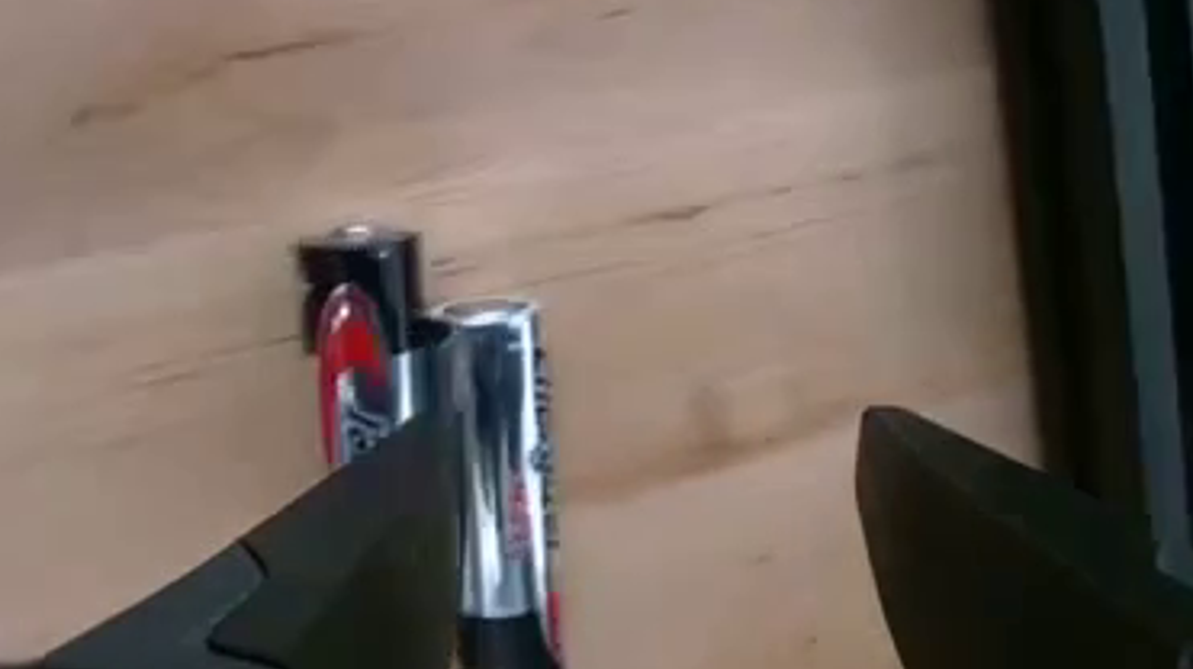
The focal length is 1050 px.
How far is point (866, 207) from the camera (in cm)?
14.3
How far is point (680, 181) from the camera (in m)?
0.137
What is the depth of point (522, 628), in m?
0.132
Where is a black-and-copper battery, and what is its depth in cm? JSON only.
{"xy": [371, 332], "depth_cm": 12.0}
